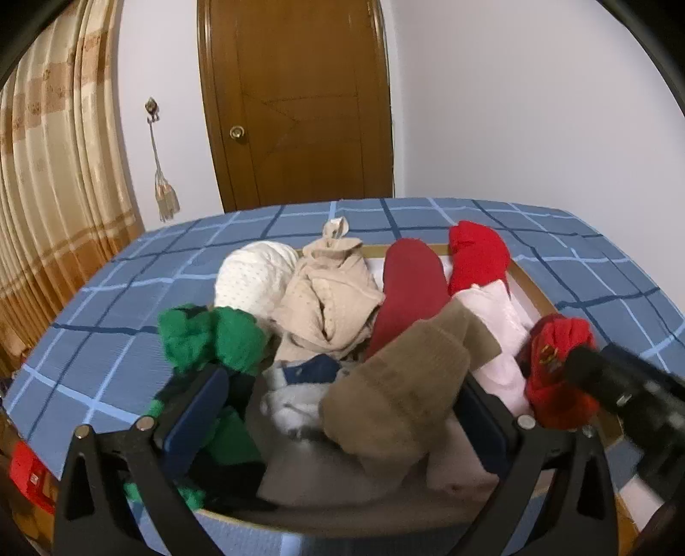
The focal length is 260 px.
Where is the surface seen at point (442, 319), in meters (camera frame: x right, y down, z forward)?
(0.047, 0.012, 0.109)

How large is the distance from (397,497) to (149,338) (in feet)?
0.87

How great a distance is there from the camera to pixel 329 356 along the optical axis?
147 mm

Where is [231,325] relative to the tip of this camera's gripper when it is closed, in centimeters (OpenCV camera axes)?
(-6.0, -1.6, 1.1)

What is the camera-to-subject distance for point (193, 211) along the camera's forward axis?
1076mm

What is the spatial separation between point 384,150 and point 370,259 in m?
1.21

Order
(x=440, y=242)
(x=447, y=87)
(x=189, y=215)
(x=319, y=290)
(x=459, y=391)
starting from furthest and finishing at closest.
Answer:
(x=189, y=215), (x=447, y=87), (x=440, y=242), (x=319, y=290), (x=459, y=391)

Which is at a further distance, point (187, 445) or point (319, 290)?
point (319, 290)

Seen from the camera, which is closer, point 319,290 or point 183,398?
point 183,398

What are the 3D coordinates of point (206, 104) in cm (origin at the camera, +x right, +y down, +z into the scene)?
(-56.6, -82.8, 82.3)

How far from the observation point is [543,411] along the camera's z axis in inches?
4.07

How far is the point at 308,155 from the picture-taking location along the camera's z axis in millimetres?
1124

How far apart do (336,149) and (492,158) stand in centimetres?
73.8

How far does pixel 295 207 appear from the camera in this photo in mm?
526

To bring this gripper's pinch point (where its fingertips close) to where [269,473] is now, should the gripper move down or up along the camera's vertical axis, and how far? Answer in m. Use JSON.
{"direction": "down", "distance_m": 0.054}

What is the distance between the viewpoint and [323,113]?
1029 millimetres

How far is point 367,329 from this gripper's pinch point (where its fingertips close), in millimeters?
39

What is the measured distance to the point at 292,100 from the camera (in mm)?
950

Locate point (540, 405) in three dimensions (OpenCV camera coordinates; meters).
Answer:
(0.117, 0.065, 0.106)

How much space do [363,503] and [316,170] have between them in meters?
1.29

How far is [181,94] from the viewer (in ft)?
2.46

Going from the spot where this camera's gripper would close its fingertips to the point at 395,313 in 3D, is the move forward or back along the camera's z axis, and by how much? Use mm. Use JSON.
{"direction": "forward", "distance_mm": 28}

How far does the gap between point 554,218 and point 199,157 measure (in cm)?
132.0

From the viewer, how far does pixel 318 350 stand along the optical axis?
156 mm

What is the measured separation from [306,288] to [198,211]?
1173 millimetres

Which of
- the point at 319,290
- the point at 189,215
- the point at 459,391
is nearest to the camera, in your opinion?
the point at 459,391

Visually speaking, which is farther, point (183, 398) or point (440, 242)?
point (440, 242)
